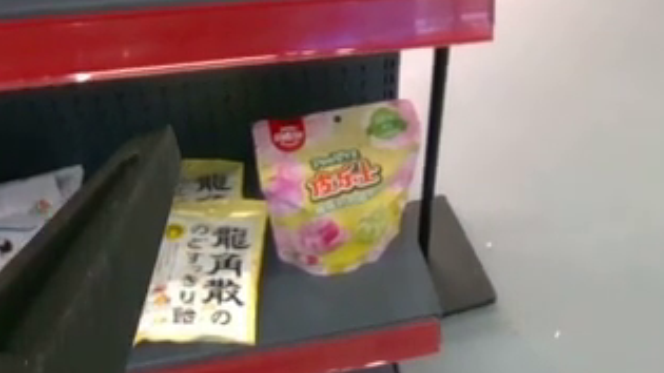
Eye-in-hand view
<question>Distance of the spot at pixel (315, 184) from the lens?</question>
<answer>About 2.5 feet</answer>
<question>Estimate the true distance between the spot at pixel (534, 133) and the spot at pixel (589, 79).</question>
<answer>About 1.1 feet</answer>
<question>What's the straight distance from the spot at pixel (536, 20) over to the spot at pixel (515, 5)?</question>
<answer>About 0.3 feet</answer>
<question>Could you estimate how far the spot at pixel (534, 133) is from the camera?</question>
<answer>About 6.1 feet</answer>
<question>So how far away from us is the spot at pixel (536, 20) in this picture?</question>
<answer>About 7.3 feet</answer>
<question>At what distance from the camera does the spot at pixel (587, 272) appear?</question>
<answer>About 5.1 feet</answer>
